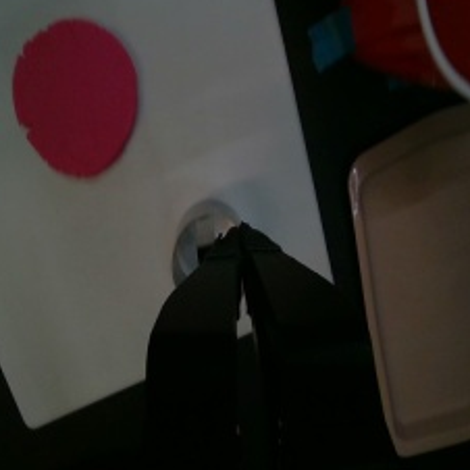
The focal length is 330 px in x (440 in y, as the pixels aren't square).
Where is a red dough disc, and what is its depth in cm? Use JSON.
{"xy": [75, 98], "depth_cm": 22.5}
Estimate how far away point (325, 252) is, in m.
0.253
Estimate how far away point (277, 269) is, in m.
0.100
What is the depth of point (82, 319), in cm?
25.0
